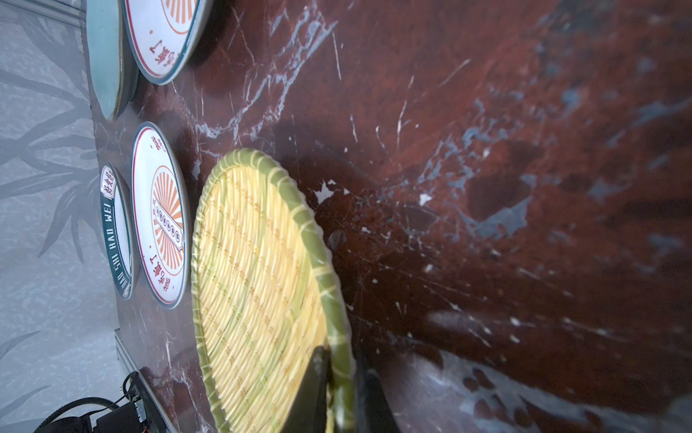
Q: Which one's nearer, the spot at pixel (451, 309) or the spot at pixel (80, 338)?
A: In this photo, of the spot at pixel (451, 309) and the spot at pixel (80, 338), the one closer to the camera is the spot at pixel (451, 309).
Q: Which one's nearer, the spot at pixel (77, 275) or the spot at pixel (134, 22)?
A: In this photo, of the spot at pixel (77, 275) and the spot at pixel (134, 22), the one closer to the camera is the spot at pixel (134, 22).
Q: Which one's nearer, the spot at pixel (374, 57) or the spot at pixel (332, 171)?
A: In this photo, of the spot at pixel (374, 57) and the spot at pixel (332, 171), the one closer to the camera is the spot at pixel (374, 57).
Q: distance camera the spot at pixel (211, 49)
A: The z-distance from the camera to the spot at pixel (211, 49) is 183 mm.
